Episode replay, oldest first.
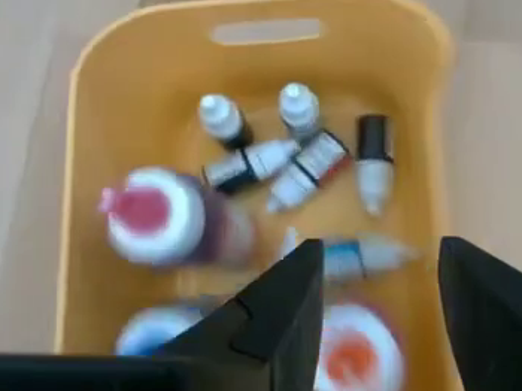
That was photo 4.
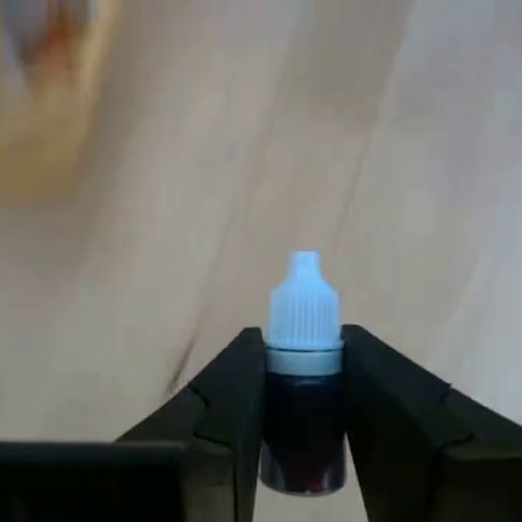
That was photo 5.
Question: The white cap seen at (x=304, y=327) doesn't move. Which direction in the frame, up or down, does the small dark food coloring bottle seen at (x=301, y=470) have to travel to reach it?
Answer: Up.

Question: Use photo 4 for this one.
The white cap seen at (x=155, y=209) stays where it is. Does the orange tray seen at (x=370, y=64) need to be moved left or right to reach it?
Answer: Left.

